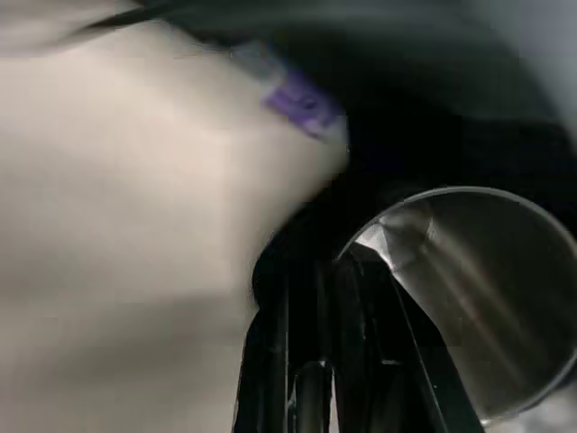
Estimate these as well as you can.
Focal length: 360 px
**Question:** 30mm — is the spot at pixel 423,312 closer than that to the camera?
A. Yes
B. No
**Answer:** B.

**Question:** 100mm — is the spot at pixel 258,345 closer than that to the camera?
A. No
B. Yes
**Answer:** B.

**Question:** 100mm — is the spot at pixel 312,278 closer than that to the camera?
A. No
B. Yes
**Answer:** B.

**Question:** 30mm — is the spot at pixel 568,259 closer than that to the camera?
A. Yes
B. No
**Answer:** B.

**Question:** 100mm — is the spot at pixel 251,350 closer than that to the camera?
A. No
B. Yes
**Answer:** B.

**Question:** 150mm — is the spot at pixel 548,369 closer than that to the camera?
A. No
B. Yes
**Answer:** B.

